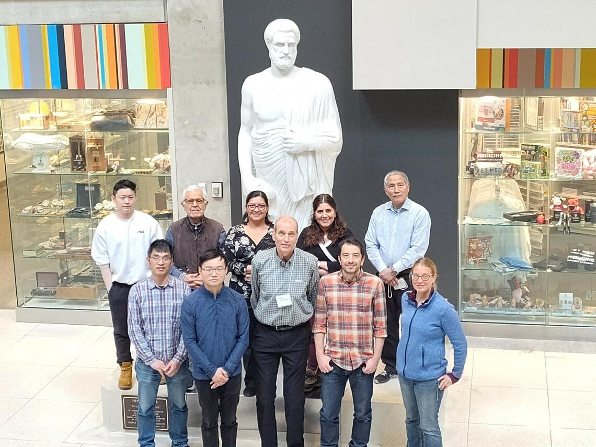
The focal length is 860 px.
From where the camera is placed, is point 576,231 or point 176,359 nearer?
point 176,359

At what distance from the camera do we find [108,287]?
565cm

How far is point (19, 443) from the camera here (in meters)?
5.77

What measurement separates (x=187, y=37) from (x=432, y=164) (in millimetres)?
2366

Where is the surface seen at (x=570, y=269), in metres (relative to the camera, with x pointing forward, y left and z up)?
(7.54, -2.40, -0.41)

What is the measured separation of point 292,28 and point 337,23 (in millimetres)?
1719

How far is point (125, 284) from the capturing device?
18.4ft

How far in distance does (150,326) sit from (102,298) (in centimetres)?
337

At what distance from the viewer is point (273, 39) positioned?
550 cm

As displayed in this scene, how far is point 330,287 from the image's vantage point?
491 cm

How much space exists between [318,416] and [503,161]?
3053 mm

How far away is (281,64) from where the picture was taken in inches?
219

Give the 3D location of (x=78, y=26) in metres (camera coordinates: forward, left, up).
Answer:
(7.50, 1.92, 1.72)

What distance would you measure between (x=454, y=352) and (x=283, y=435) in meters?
1.54

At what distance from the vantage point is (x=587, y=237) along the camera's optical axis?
746 cm

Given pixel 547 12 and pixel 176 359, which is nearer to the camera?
pixel 176 359

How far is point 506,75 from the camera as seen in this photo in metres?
7.04

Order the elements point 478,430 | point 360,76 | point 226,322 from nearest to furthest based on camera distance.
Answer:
1. point 226,322
2. point 478,430
3. point 360,76

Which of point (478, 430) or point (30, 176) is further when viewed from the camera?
point (30, 176)

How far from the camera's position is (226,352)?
4.90 meters

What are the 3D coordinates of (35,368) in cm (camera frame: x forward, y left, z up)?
(704, 216, -119)

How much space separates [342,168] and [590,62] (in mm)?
2194

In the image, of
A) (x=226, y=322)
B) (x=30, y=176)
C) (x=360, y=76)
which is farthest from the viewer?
(x=30, y=176)
